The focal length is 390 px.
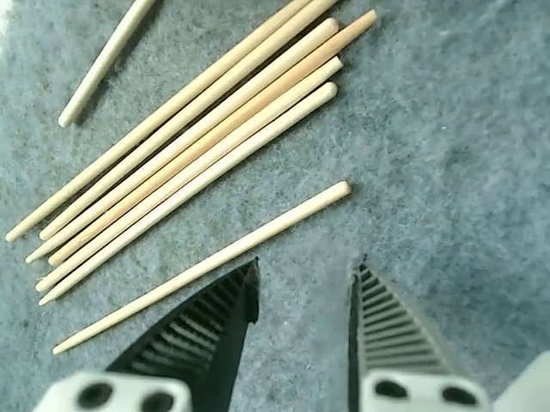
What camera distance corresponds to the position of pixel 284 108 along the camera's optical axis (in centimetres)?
14.6

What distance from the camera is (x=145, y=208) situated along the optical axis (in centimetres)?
17.9

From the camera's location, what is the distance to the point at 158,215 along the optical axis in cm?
17.8

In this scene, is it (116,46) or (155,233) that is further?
(155,233)

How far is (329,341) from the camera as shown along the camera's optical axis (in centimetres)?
17.1

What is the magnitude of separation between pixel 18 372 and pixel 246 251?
0.20m

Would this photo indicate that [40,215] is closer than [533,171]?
No

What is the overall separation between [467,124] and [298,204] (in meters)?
0.07

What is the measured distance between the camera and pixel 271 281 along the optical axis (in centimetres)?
17.3

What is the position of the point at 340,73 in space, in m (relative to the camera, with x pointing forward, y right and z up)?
(0.140, 0.024, 0.048)

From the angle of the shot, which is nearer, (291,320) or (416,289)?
(416,289)

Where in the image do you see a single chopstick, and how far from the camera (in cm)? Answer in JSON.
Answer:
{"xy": [205, 263], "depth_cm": 17.8}

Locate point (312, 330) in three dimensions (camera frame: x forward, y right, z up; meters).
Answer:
(0.172, 0.017, -0.055)

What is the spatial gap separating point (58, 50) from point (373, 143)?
5.74 inches

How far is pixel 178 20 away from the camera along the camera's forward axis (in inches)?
6.05

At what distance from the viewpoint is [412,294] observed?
0.502 feet

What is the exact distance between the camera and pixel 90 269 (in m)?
0.20
